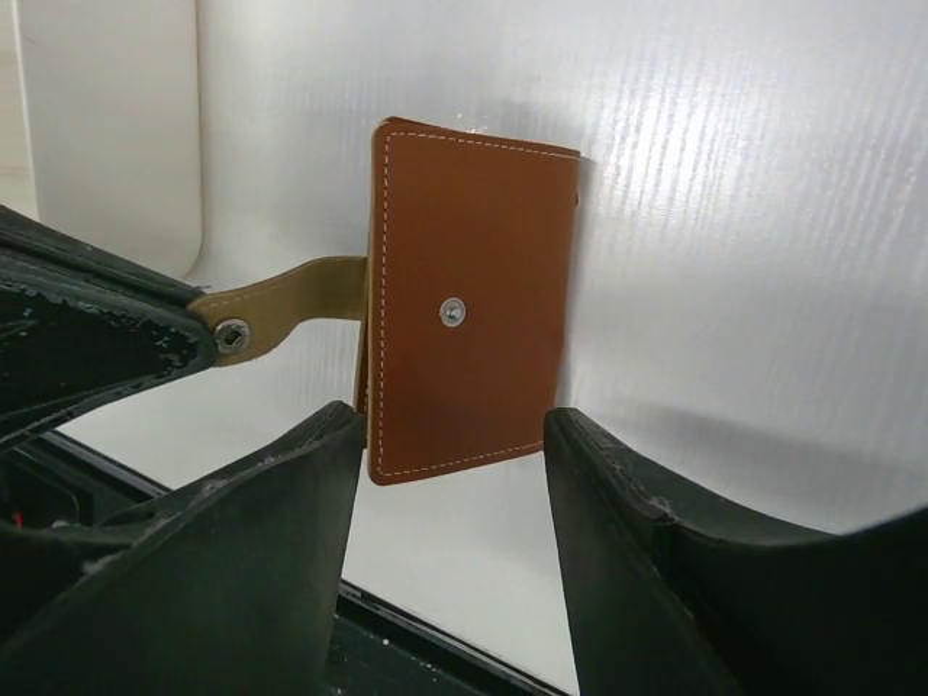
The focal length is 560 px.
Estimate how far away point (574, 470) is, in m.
0.108
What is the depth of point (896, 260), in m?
0.167
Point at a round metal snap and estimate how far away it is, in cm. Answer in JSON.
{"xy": [234, 334], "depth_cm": 13.9}
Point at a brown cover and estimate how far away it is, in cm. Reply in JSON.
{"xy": [471, 213], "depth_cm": 16.9}
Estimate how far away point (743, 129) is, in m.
0.178
